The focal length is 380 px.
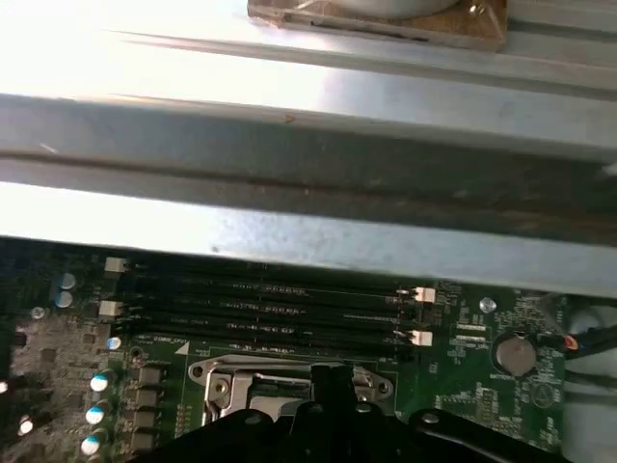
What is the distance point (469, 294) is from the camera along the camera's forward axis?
201mm

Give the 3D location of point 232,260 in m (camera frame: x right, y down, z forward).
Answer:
(-0.037, 0.013, 0.194)

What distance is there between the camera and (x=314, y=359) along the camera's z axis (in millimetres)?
190

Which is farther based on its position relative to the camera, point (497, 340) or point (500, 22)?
point (500, 22)

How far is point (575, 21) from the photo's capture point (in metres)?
0.244

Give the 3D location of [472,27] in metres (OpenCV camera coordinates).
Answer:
(0.101, -0.126, 0.229)

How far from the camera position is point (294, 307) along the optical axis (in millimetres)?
195

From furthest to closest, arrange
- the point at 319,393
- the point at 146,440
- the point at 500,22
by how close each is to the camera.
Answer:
the point at 500,22, the point at 146,440, the point at 319,393

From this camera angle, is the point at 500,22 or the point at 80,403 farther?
the point at 500,22

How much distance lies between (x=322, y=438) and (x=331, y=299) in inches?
4.20

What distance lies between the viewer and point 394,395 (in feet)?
0.637

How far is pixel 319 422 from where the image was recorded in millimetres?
100

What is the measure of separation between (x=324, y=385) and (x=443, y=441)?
0.141ft

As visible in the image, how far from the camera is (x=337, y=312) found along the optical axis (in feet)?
0.640

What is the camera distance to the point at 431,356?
0.197m

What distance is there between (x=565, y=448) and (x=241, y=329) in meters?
0.191

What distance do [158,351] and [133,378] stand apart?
0.018 meters
